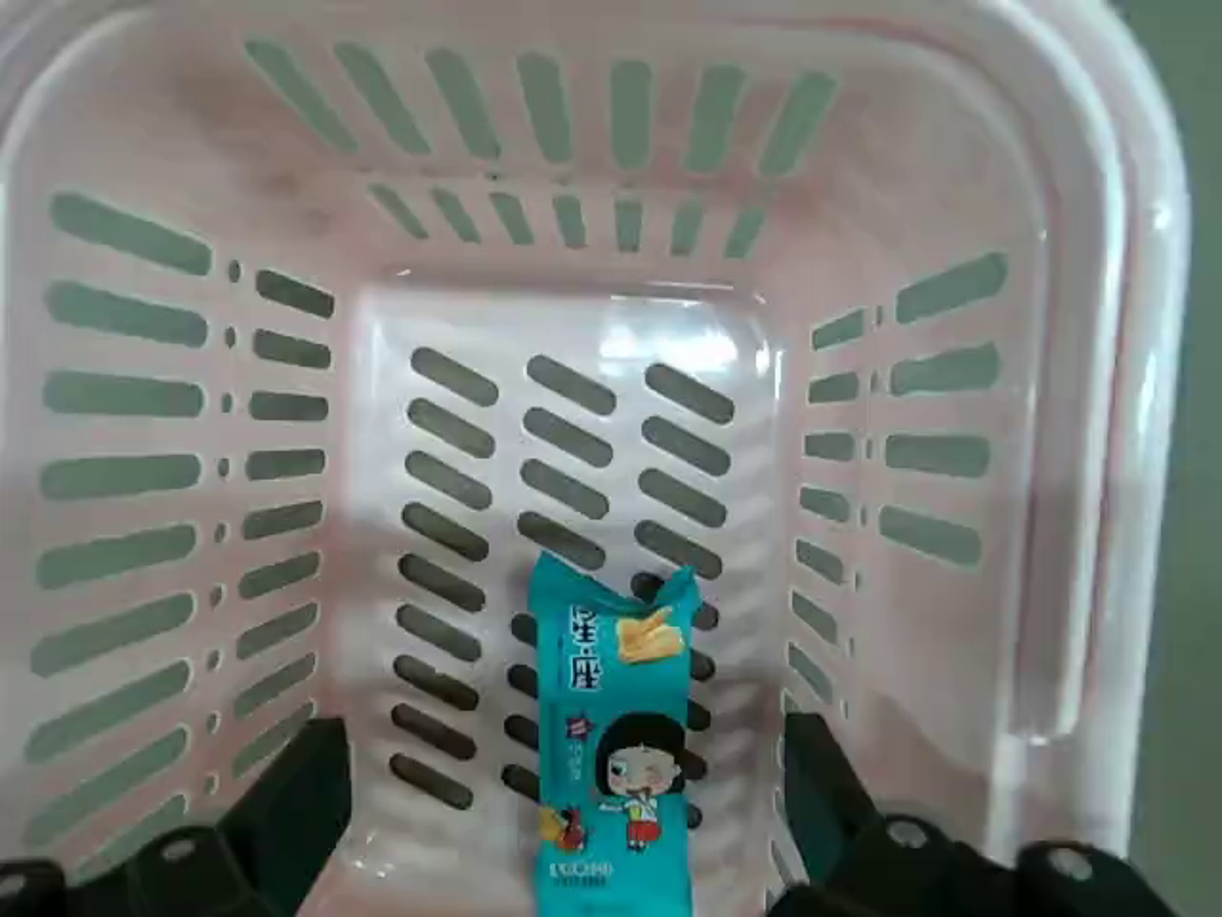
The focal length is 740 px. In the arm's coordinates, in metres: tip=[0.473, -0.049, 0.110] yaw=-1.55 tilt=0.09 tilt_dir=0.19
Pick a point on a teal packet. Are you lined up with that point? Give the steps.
Teal packet: at (613, 715)
Spot straight below the gripper: (590, 635)
Error right in the picture ≈ 0.006 m
Error up in the picture ≈ -0.025 m
Picture right, in the arm's axes = (cos(yaw), sin(yaw)) = (cos(-1.55), sin(-1.55)) = (0.021, -1.000)
Picture up, in the arm's axes = (-sin(yaw), cos(yaw)) = (1.000, 0.021)
Move = error right * picture right + error up * picture up = 0.006 * (0.021, -1.000) + (-0.025) * (1.000, 0.021) = (-0.025, -0.007) m
Target = tip + move = (0.473, -0.049) + (-0.025, -0.007) = (0.448, -0.056) m
Length of the move = sqrt((-0.025)^2 + (-0.007)^2) = 0.026 m
Lined up (within 0.02 m)? 0.026 >= 0.02, so no
